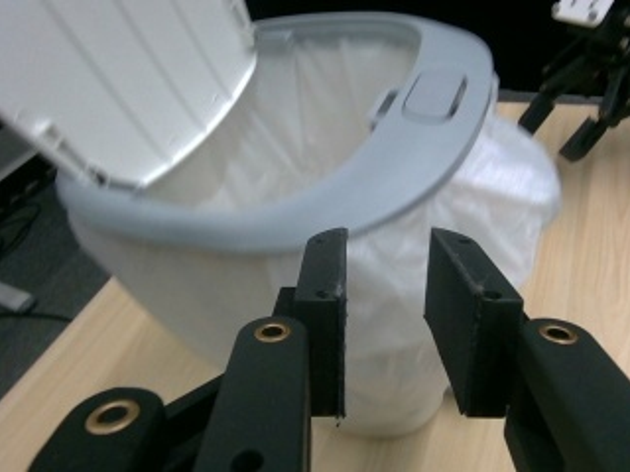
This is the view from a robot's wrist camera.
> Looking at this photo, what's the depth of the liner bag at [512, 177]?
~153 millimetres
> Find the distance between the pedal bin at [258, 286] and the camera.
~170 millimetres
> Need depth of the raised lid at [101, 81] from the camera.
~216 millimetres
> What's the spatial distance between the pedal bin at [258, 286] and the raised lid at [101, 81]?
~133 millimetres
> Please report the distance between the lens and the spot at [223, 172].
~298 millimetres
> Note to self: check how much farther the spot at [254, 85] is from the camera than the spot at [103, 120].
~85 millimetres
